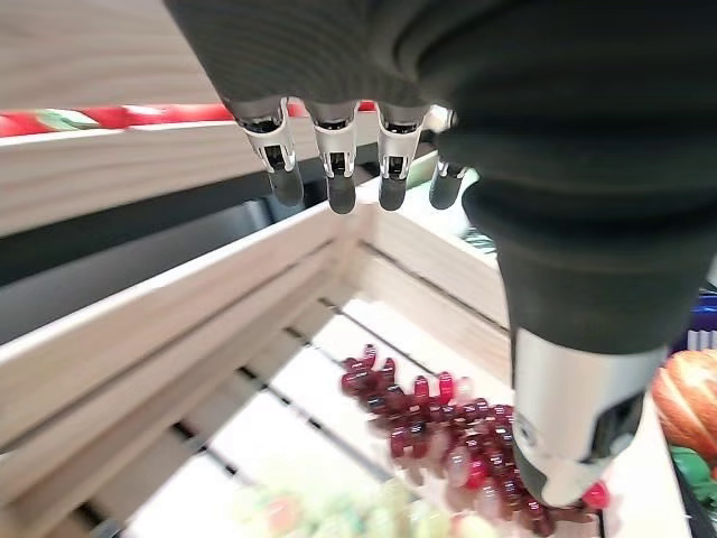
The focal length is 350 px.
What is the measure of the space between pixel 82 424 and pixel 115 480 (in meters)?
0.06

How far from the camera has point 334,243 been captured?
1.286 ft

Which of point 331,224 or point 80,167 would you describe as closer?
point 80,167

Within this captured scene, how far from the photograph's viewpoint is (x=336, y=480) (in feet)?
0.97

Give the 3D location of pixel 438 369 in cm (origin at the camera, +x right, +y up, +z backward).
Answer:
(9.0, -9.7, -43.2)

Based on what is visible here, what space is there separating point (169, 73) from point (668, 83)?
0.27 m

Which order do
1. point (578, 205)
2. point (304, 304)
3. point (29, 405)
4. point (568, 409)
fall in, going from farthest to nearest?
point (304, 304) → point (29, 405) → point (568, 409) → point (578, 205)

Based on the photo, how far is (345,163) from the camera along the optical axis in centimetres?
16.0

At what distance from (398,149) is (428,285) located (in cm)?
30.7

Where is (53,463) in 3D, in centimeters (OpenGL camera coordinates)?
(-18.4, -10.2, -20.5)

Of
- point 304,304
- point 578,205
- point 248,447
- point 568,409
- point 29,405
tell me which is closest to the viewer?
point 578,205

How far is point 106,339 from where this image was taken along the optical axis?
19.3 cm

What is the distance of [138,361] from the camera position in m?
0.23

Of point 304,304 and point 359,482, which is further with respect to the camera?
point 304,304

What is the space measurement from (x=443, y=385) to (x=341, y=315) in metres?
0.15

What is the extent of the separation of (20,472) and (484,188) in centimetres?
26.2

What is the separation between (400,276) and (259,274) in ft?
0.72

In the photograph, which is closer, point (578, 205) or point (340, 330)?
point (578, 205)

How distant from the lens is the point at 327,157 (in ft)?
0.51

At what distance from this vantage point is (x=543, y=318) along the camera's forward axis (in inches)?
2.58

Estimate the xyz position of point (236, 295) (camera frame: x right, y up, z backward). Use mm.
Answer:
(-103, -4, -281)

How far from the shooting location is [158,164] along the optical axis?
0.793ft

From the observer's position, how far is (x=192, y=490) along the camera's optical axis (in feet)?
0.85
